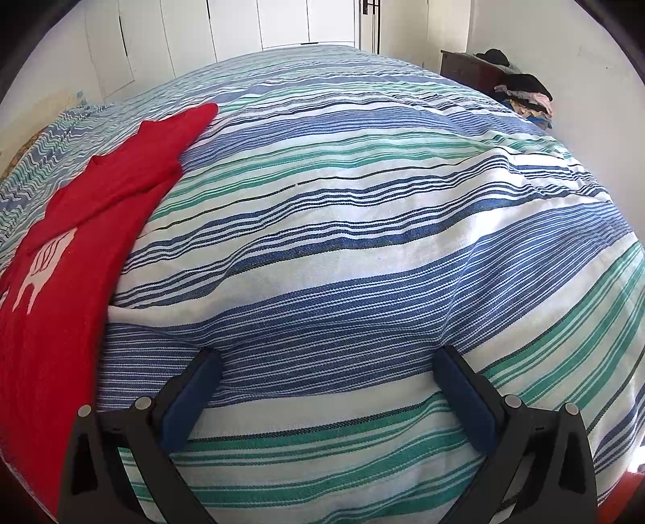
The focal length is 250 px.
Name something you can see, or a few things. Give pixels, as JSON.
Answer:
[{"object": "dark dresser", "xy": [471, 68]}, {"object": "small red knitted garment", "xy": [60, 274]}, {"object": "striped bedspread", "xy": [363, 241]}]

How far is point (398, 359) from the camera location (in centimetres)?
9.6

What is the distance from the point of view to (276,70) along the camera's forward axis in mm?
433

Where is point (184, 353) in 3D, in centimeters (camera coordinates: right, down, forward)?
(-6.6, 3.5, 9.8)

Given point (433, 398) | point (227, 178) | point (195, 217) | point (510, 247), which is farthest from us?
point (227, 178)

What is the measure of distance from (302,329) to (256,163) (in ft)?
0.43

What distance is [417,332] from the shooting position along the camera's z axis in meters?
0.10

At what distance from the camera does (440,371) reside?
0.09m

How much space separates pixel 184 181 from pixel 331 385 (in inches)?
7.21

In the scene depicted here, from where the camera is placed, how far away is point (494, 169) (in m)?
0.14

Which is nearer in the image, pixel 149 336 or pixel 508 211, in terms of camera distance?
pixel 149 336

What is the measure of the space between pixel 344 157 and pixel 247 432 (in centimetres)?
17.2

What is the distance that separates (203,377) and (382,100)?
0.32 meters

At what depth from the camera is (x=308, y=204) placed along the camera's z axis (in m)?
0.13

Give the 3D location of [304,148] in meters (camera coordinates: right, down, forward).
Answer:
(-0.017, -0.099, 0.172)

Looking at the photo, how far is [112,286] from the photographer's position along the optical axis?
0.362ft

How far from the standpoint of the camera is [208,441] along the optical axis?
7.7cm

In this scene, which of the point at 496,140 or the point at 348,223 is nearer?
the point at 348,223
